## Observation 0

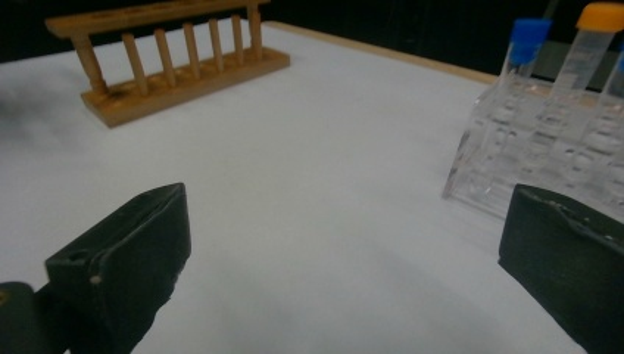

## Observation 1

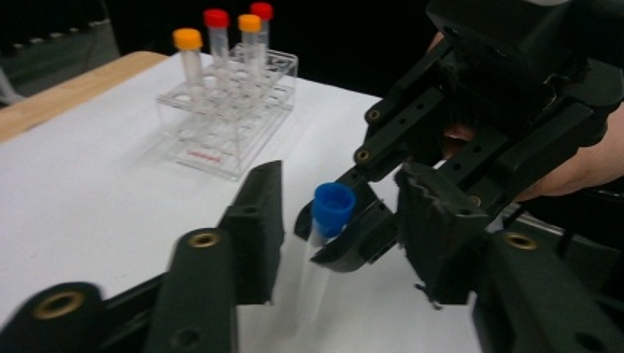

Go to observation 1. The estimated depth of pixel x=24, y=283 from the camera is 9 in.
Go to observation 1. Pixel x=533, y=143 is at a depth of 4 in.
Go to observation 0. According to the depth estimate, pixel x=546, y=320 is 6 in from the camera.
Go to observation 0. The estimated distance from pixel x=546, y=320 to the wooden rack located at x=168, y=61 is 14 in.
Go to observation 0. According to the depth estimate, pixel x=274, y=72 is 17 in from the camera.
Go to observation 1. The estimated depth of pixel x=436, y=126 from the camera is 6 in.
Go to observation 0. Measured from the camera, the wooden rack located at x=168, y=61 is 13 in away.
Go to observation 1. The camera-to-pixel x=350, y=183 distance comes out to 6 in.
